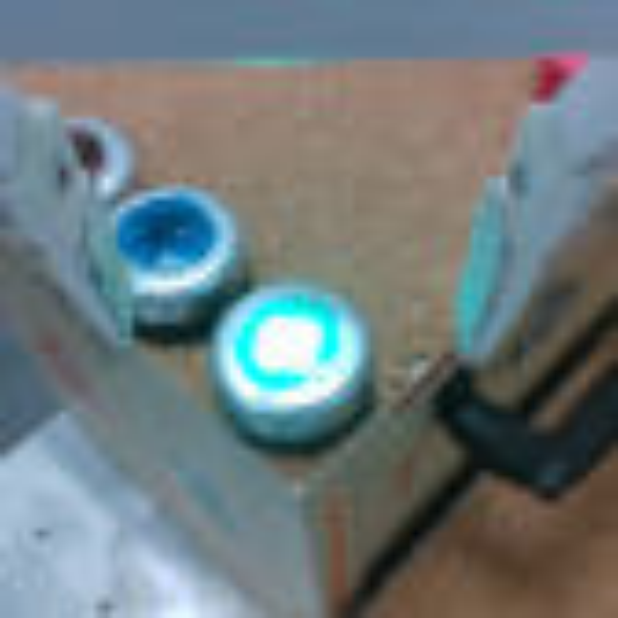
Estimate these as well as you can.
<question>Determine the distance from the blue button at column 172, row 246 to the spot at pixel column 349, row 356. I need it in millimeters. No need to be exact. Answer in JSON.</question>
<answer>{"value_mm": 95}</answer>
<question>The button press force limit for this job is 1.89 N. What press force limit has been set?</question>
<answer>The press force limit is 1.89 N.</answer>
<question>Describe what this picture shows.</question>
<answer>A blurry view looks down at round silver items with coloured tops, one of them glowing, on a brown speckled surface near the corner of a box-like object with a black handle.</answer>
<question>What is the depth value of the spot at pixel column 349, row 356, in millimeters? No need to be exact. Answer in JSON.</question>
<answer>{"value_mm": 312}</answer>
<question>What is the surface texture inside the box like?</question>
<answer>Brown and speckled</answer>
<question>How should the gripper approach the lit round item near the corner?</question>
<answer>Come straight down gently and avoid bumping the walls that meet beside it.</answer>
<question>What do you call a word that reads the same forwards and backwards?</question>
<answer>A palindrome</answer>
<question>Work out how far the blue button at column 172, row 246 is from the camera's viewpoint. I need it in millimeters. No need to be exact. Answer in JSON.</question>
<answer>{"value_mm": 343}</answer>
